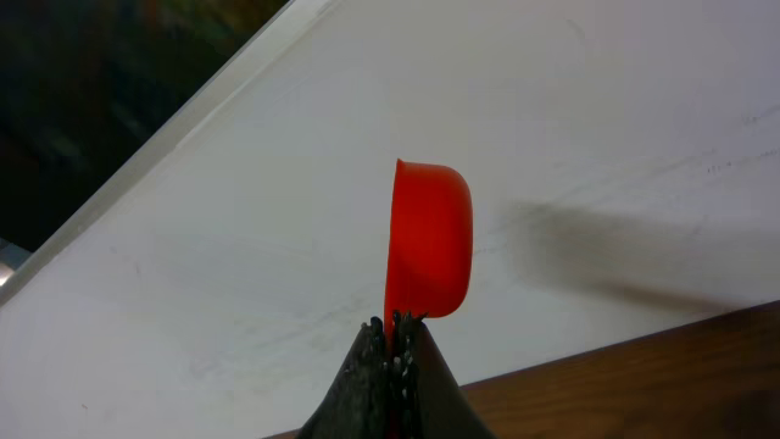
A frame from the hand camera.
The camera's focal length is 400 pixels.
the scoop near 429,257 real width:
2 centimeters
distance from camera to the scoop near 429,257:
11 centimeters
